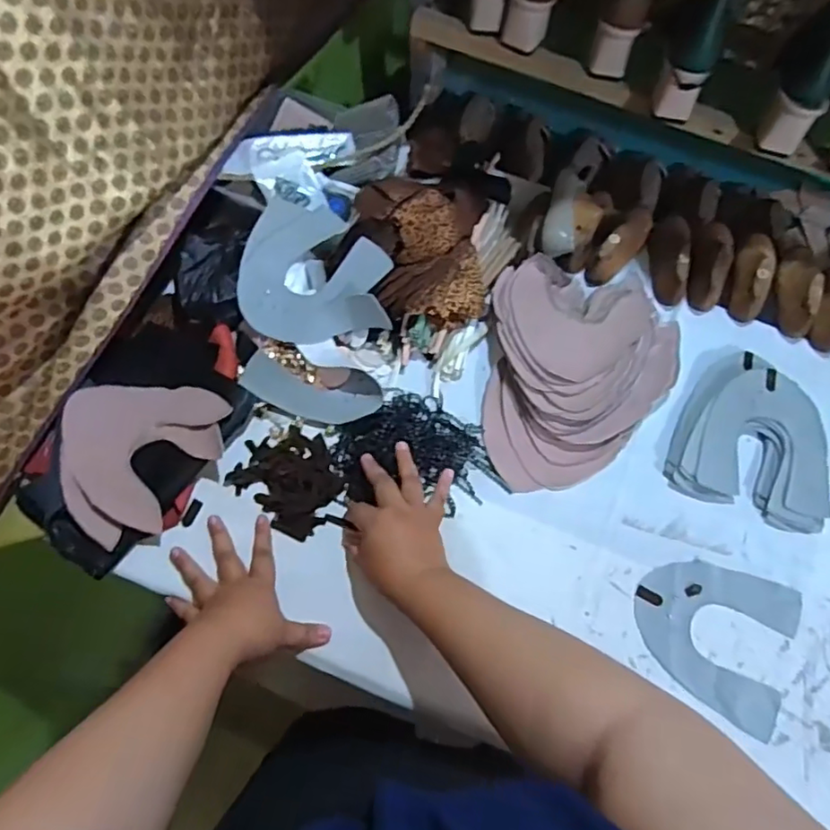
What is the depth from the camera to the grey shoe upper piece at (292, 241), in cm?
71.3
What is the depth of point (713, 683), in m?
0.621
